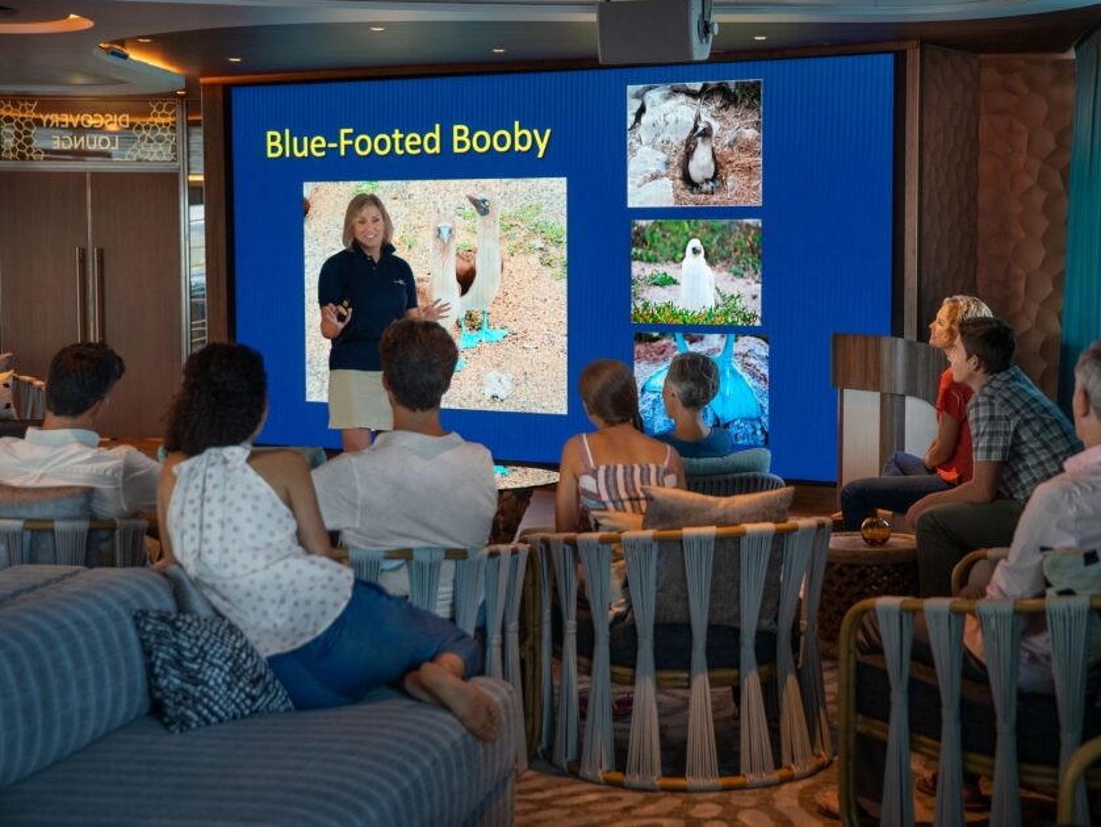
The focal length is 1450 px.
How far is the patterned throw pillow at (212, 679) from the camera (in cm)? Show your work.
Edges: (150, 699), (291, 700)
True size ≈ 30.5 cm
Size in the image = sqrt((291 - 150)^2 + (700 - 699)^2) = 141 px
Depth = focal length * true size / size in the image = 1450 * 30.5 / 141 = 313.7 cm
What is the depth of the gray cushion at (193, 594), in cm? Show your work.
Edges: (168, 566), (213, 617)
True size ≈ 15.6 cm
Size in the image = sqrt((213 - 168)^2 + (617 - 566)^2) = 68 px
Depth = focal length * true size / size in the image = 1450 * 15.6 / 68 = 332.6 cm
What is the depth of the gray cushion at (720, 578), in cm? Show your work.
Edges: (656, 583), (780, 583)
True size ≈ 35.6 cm
Size in the image = 780 - 656 = 124 px
Depth = focal length * true size / size in the image = 1450 * 35.6 / 124 = 416.3 cm
